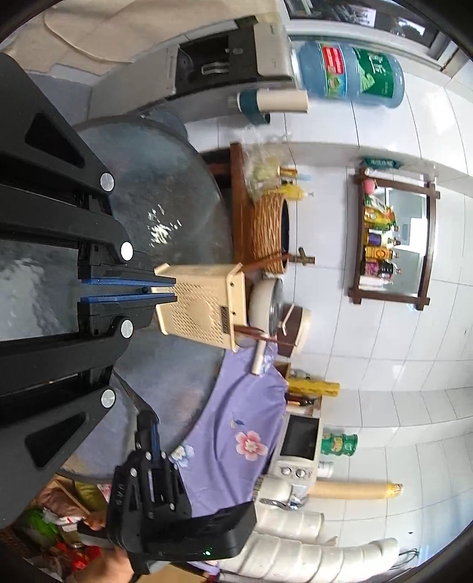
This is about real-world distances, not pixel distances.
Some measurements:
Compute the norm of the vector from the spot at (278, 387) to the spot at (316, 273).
0.71 meters
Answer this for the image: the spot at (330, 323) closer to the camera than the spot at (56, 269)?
no
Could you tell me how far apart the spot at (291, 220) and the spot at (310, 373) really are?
1.06 meters
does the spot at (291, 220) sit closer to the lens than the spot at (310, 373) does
yes
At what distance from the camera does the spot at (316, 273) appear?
1.25 meters
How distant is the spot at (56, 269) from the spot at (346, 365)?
1.63 meters
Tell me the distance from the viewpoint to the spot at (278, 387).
1.23 meters
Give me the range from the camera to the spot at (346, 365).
1.35 meters
